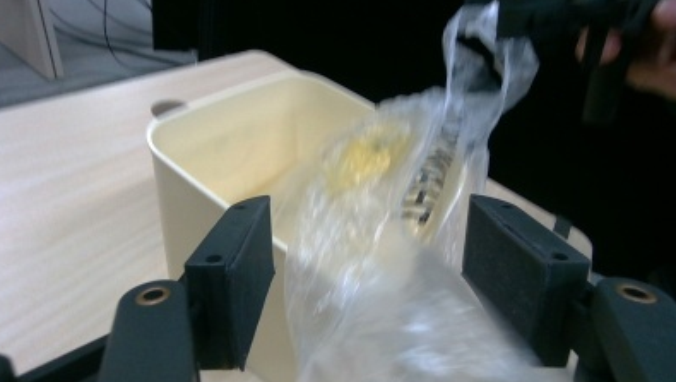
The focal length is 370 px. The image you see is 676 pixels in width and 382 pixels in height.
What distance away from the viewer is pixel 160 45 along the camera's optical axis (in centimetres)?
153.5

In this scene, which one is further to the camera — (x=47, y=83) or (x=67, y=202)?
(x=47, y=83)

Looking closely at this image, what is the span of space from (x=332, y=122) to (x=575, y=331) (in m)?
0.253

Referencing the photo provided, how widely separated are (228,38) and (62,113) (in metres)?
1.214

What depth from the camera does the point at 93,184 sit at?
1.117 ft

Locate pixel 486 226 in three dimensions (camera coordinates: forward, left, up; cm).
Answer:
(8.9, -3.6, -0.9)

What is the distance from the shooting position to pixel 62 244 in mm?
289

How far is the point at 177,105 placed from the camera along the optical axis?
470 millimetres

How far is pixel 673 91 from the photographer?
0.280 meters

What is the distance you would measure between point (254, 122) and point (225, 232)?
21.3 cm

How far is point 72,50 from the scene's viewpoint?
164.7 centimetres

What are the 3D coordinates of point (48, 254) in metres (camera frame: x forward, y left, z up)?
(0.280, 0.219, -0.048)

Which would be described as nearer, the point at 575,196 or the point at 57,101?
the point at 57,101

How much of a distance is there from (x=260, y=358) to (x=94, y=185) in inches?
9.03

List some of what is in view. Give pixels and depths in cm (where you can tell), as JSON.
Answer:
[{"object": "bin", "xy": [226, 136], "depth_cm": 26.3}, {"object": "bag", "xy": [380, 247]}]

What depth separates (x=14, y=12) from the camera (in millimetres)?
1360

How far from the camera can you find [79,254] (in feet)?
0.942

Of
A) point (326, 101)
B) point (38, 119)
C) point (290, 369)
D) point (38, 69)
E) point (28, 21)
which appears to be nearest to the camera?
point (290, 369)
